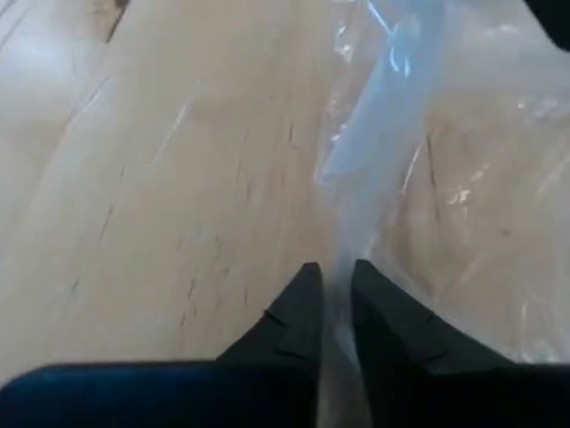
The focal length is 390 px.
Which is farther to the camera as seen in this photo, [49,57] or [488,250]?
[49,57]

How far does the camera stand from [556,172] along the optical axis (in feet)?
0.399

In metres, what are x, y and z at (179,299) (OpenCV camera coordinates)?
(-0.031, 0.025, 0.115)

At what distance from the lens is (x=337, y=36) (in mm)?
157

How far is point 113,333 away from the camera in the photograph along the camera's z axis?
112 mm

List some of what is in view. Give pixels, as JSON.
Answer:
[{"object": "bag film", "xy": [488, 178]}]

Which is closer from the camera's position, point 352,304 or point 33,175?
point 352,304

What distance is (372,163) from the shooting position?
12.9cm

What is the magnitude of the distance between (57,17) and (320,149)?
13.8 cm

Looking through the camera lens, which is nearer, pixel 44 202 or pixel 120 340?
pixel 120 340

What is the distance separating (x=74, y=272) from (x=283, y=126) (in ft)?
0.271

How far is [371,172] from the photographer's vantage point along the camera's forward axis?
12.8 centimetres

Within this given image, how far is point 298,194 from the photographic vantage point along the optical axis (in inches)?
4.97

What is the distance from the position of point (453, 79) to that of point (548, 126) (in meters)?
0.038

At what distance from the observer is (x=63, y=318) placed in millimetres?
115

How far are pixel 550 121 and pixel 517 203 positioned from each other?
0.037 meters

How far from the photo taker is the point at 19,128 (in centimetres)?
14.9

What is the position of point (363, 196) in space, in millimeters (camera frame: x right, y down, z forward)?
(26, -6, 124)
